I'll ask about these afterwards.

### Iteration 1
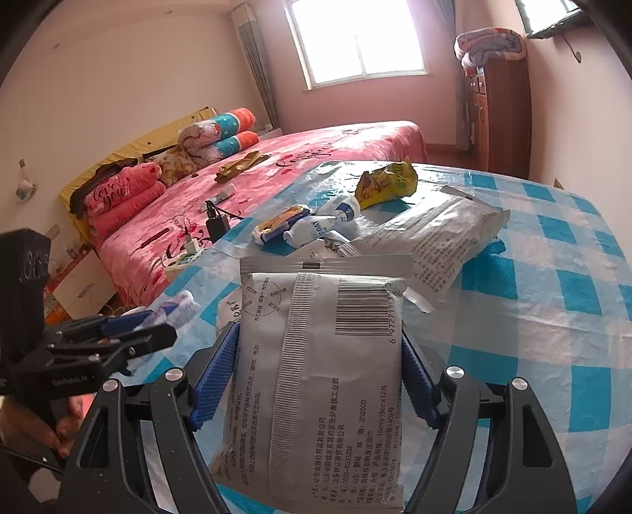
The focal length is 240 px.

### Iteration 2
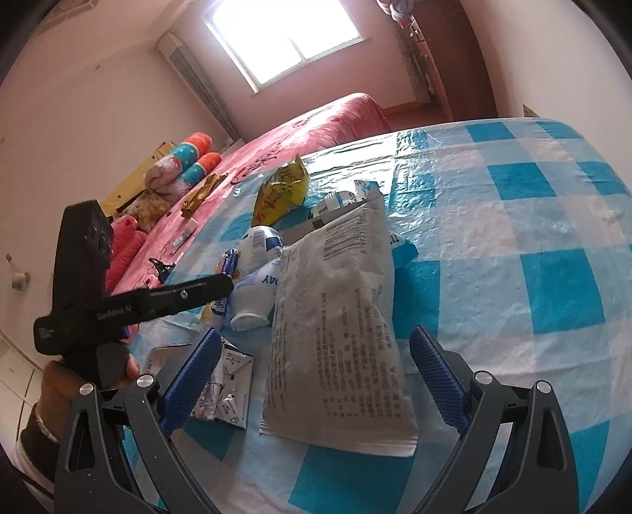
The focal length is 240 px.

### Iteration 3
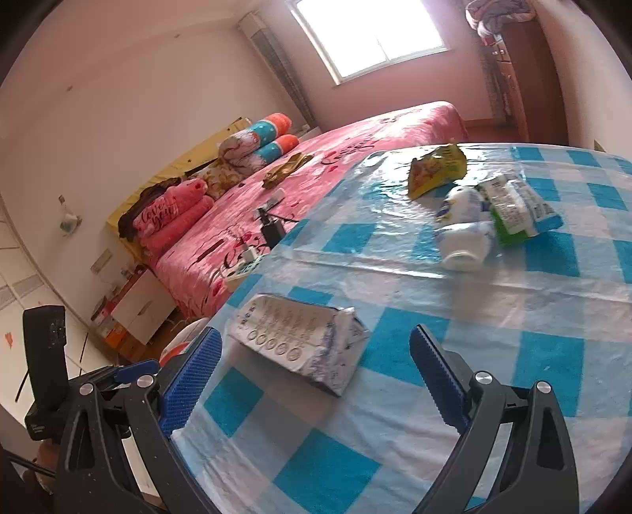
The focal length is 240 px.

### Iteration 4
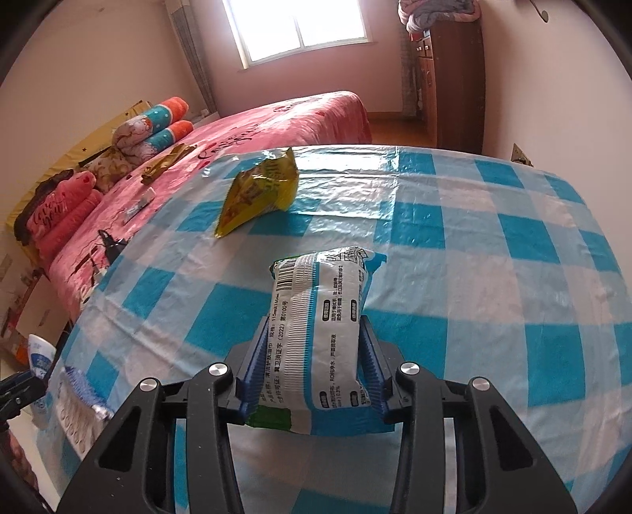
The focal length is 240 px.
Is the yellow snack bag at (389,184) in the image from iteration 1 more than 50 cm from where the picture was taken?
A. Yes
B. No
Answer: B
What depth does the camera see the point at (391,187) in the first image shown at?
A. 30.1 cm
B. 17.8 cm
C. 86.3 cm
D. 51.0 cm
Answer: A
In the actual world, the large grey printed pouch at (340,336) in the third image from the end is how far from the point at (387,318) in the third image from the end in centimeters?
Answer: 2.3 cm
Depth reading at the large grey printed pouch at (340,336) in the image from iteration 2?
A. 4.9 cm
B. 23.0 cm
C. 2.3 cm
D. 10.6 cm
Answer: D
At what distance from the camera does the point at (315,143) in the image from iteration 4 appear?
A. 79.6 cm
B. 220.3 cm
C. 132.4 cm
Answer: A
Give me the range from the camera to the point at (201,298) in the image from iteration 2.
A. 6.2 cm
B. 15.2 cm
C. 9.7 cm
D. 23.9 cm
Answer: B
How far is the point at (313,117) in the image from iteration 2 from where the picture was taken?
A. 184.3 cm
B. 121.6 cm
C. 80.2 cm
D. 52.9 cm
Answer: B
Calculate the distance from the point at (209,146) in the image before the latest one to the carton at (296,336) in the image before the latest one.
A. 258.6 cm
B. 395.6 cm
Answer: A
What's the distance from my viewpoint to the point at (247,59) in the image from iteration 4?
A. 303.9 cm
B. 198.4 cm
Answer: B
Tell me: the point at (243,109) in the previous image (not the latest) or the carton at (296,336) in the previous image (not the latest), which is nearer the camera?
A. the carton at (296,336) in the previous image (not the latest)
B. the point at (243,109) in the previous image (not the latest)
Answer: A
